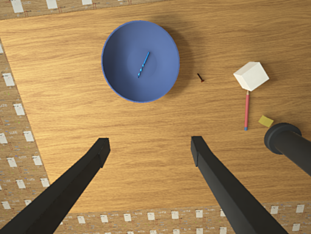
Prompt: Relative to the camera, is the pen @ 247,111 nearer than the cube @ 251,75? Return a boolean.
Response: False

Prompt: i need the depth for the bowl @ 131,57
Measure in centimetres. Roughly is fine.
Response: 43 centimetres.

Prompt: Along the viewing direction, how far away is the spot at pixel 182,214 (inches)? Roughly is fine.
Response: 67 inches.

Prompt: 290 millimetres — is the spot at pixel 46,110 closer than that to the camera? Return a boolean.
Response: False

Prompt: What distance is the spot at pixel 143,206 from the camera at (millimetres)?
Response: 582 millimetres.

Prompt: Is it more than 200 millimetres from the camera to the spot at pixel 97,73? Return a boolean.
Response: True

